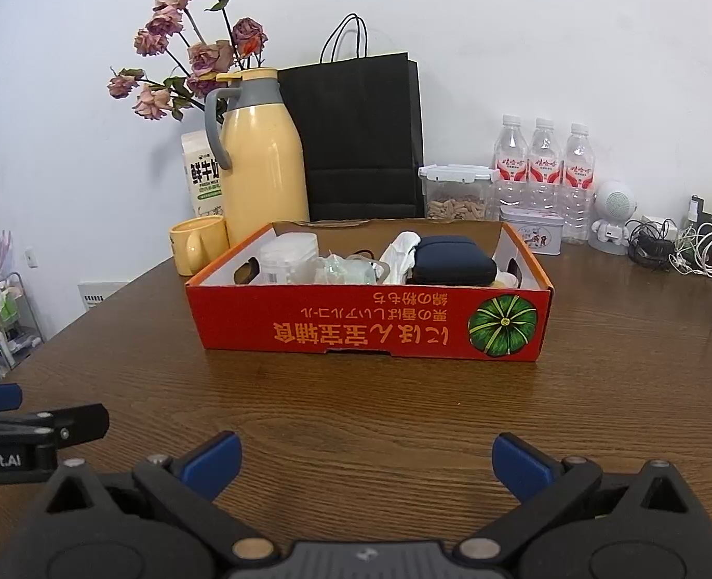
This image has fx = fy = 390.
**Question:** depth from camera for the spot at pixel (294,321)
Measure in meters.
**Answer:** 0.332 m

**Question:** What's the camera's distance to the spot at pixel (599,178)? Measure in meters.
**Answer:** 0.612 m

**Question:** does the spot at pixel (587,260) sit further than 1.4 m away from the lens
**Answer:** nope

